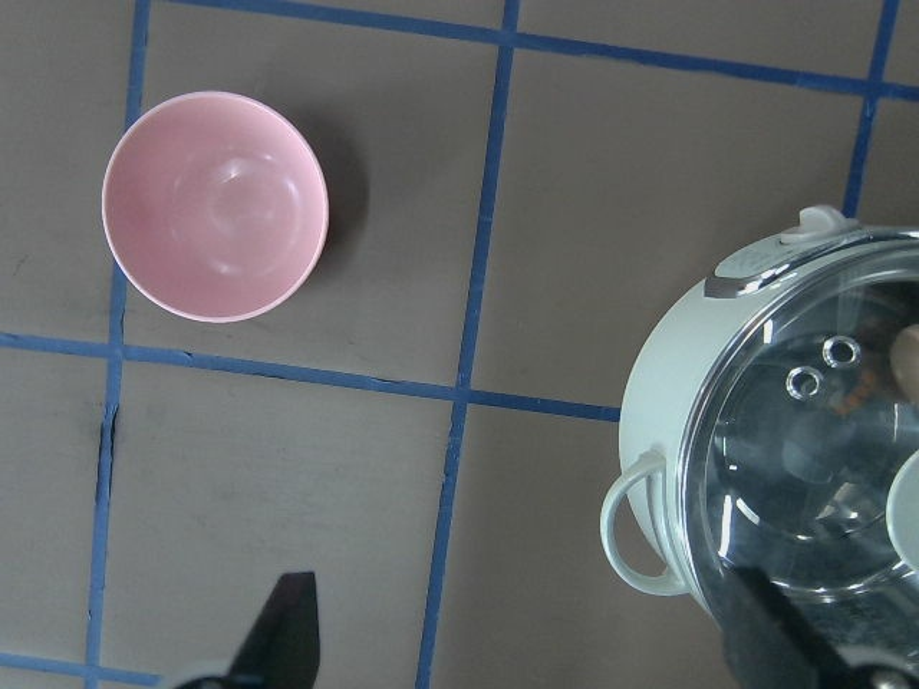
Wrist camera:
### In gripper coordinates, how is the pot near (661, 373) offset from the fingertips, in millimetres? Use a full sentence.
Expressed in the hand's own frame, the displacement to the pot near (661, 373) is 100 mm to the right, 19 mm up and 221 mm forward.

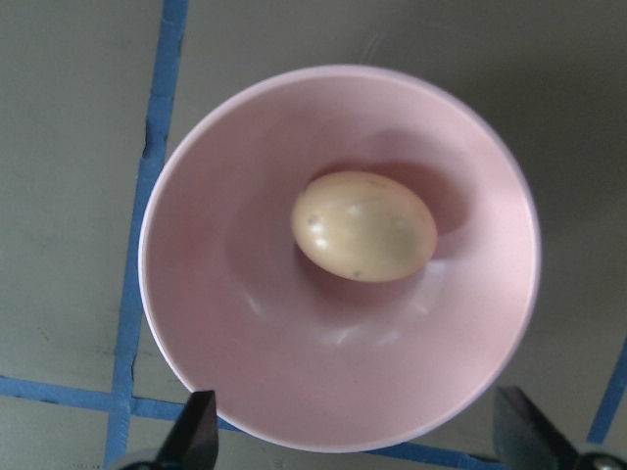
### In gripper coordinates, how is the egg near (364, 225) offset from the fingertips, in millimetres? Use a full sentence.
Expressed in the hand's own frame, the displacement to the egg near (364, 225) is 5 mm to the right, 61 mm up and 11 mm forward.

